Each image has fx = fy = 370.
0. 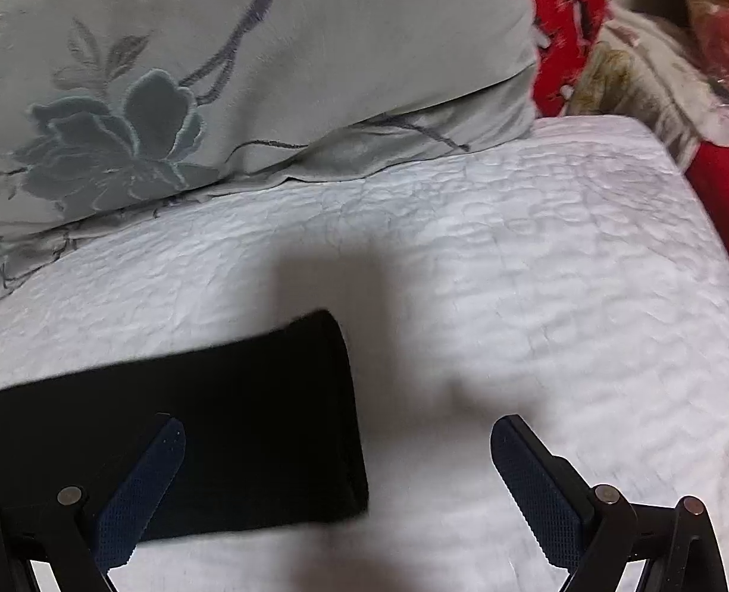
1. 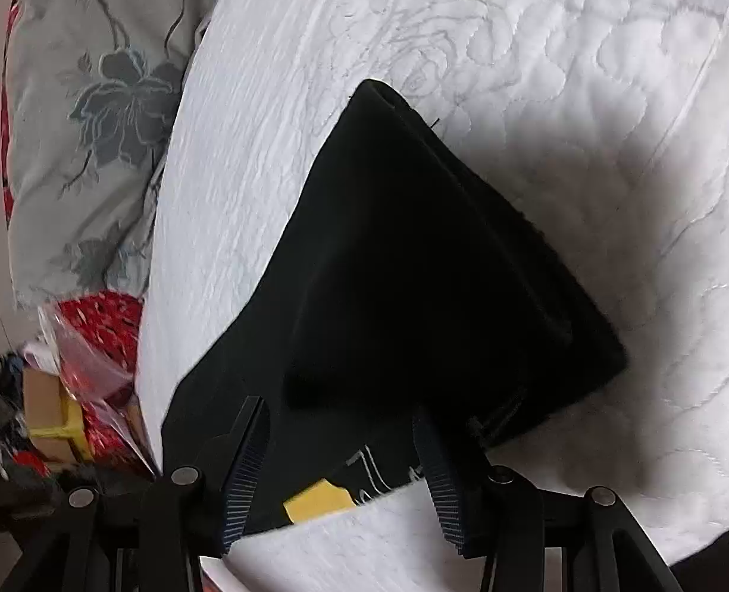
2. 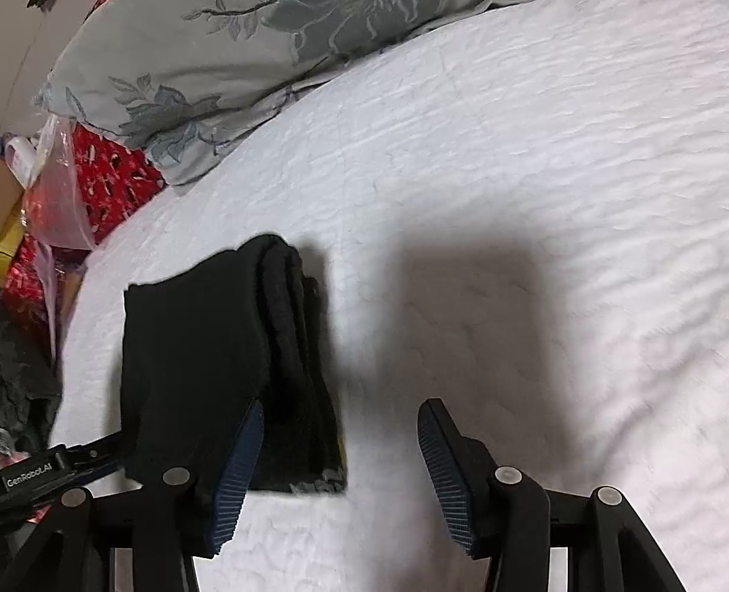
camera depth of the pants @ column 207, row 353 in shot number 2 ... 17.3 cm
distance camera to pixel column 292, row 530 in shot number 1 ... 22.1 cm
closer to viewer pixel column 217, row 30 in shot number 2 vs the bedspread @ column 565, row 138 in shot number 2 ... the bedspread @ column 565, row 138 in shot number 2
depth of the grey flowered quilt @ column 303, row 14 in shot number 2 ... 25.2 cm
